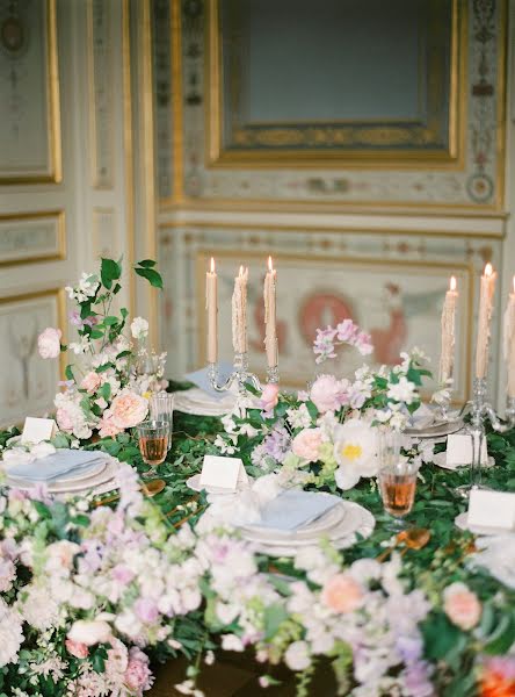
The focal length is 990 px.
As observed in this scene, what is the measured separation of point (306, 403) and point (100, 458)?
45cm

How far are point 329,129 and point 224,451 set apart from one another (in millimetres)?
2901

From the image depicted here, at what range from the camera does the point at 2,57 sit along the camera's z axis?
4250 mm

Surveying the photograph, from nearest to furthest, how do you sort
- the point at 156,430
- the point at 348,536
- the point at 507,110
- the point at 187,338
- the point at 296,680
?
the point at 348,536 → the point at 156,430 → the point at 296,680 → the point at 507,110 → the point at 187,338

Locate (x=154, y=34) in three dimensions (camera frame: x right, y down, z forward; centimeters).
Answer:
(-49, -150, 477)

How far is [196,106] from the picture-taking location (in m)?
4.98

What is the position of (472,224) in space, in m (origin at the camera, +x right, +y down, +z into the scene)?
(0.95, -0.54, 4.37)

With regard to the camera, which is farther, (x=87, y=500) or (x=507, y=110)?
(x=507, y=110)

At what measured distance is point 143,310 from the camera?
4781mm

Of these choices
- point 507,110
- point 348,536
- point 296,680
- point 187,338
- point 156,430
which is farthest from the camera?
point 187,338

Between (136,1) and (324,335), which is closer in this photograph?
(324,335)

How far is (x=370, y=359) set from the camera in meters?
4.71

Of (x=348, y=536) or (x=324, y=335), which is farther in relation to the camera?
(x=324, y=335)

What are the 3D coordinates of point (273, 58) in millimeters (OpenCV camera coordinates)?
(75, -1389, 4773)

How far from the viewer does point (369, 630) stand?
1.41m

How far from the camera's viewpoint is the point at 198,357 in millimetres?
5184

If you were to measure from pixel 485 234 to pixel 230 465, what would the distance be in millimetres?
2713

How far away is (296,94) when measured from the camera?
187 inches

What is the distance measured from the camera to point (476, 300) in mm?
4445

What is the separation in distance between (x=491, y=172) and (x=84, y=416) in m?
2.67

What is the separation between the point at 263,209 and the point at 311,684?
9.57ft

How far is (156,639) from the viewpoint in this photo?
5.29ft

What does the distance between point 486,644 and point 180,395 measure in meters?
1.44
